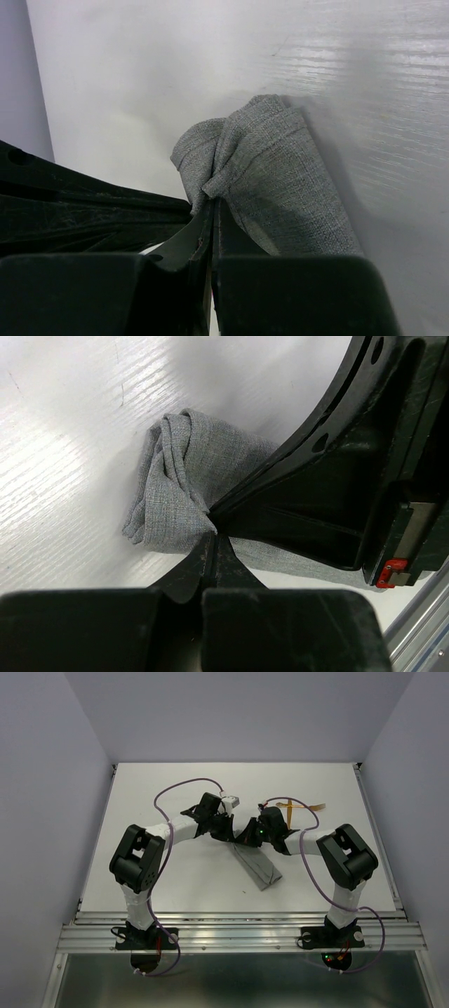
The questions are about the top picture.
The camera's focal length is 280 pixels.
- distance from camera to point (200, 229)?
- I'd say 10.0 centimetres.
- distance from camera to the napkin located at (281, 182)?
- I'd say 12.3 centimetres.
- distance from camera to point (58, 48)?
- I'd say 41.5 centimetres.
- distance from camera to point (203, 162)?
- I'd say 14.1 centimetres.
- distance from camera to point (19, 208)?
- I'd say 10.1 centimetres.
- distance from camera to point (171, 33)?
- I'd say 19.7 centimetres.
